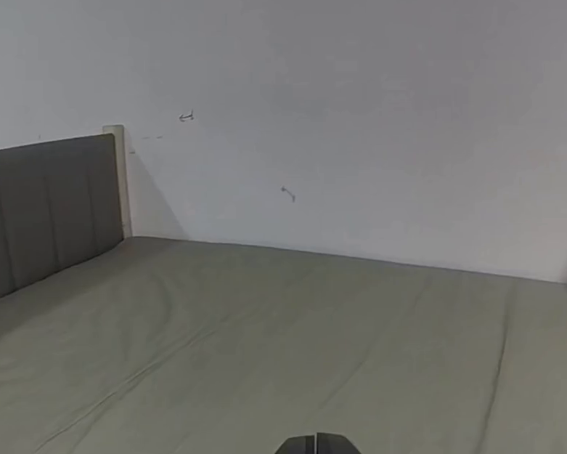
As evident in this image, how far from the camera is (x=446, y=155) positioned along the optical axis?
1005 mm

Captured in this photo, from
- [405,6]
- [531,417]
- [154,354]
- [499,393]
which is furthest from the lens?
[405,6]

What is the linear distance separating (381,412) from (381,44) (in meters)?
0.884

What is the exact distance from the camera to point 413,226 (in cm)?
108.0

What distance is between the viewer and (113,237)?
129.8 cm

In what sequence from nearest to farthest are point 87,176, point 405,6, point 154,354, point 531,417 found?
point 531,417 → point 154,354 → point 405,6 → point 87,176

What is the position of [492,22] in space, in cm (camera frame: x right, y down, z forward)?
(51.4, -53.3, 88.0)

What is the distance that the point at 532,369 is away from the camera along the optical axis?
1.891ft

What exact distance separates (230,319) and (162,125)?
757 mm

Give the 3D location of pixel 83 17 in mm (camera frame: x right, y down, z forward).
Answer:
(-727, -770, 1275)

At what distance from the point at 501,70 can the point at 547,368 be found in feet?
2.386

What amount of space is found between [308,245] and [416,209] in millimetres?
327

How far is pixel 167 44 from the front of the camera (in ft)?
3.919

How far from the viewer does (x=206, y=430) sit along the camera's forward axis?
478 mm

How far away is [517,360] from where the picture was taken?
1.992ft

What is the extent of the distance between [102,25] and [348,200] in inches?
41.05

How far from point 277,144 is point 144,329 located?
2.114 feet

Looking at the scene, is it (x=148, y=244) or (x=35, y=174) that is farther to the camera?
(x=148, y=244)

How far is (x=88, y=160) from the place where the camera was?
1.170 m

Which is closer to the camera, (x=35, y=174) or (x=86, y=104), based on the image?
(x=35, y=174)

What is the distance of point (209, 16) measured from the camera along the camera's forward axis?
1.128 meters

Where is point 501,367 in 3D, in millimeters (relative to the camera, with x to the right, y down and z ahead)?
(360, 228, 590)

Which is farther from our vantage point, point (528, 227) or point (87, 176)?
point (87, 176)
